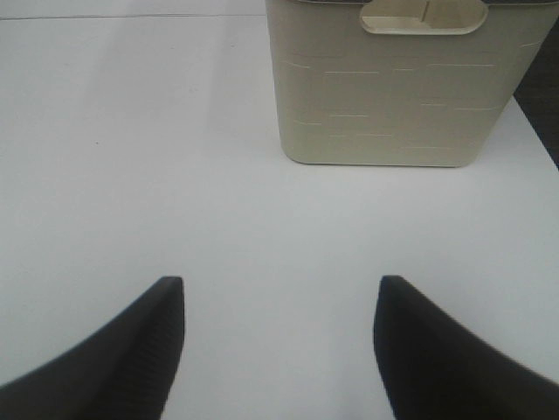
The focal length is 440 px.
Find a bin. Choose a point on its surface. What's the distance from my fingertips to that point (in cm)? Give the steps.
Where the fingertips would meet: pixel (280, 308), depth: about 12.0 cm
Bin: pixel (387, 82), depth: about 38.8 cm
Forward = object depth - fingertip depth = 38.8 - 12.0 = 26.8 cm
Right of the fingertips: about 9.5 cm
Down from the fingertips: about -13.1 cm
Total distance = sqrt(forward^2 + right^2 + down^2) = sqrt(26.8^2 + 9.5^2 + (-13.1)^2) = 31.3 cm
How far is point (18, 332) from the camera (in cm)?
37.2
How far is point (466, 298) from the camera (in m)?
0.388
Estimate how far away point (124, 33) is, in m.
0.658
